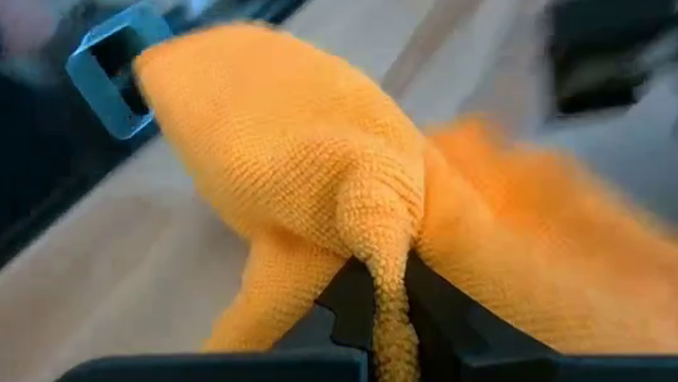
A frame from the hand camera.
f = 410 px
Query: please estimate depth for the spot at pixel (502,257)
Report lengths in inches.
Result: 4.4in.
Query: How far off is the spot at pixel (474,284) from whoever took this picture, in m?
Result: The depth is 0.107m.
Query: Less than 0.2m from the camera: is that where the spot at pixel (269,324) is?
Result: Yes
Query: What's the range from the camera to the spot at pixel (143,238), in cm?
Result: Around 16.4cm.
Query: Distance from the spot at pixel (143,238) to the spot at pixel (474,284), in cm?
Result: Estimated: 12.9cm.
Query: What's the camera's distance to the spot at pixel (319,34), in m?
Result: The spot at pixel (319,34) sits about 0.271m away.
